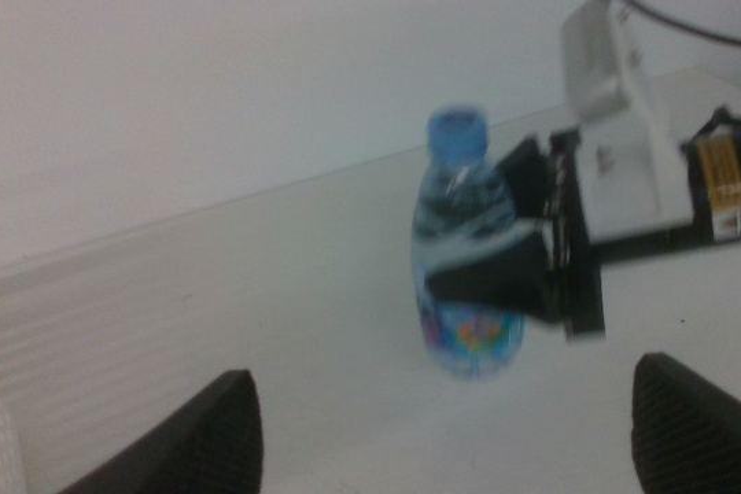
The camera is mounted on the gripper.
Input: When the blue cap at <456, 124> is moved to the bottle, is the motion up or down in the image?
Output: Down.
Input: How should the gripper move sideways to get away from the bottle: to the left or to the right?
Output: Left.
